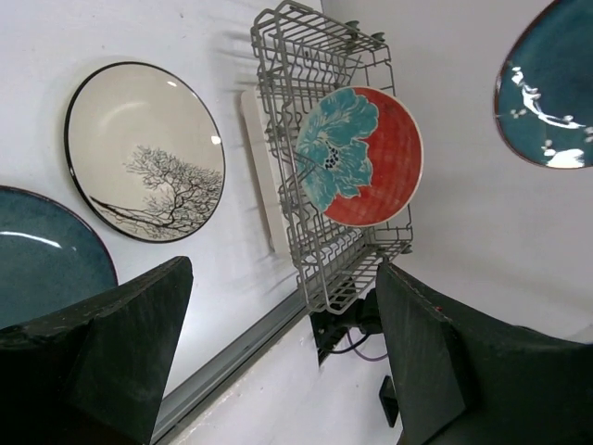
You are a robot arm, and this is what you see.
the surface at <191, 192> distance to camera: 0.489 m
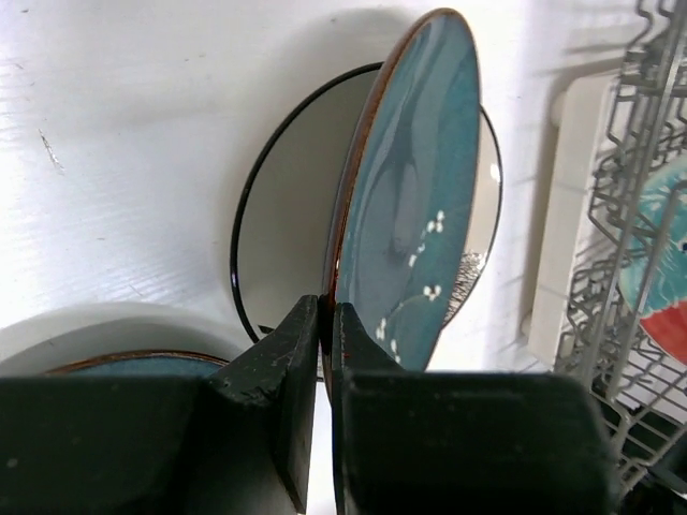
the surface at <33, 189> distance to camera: 0.179 m
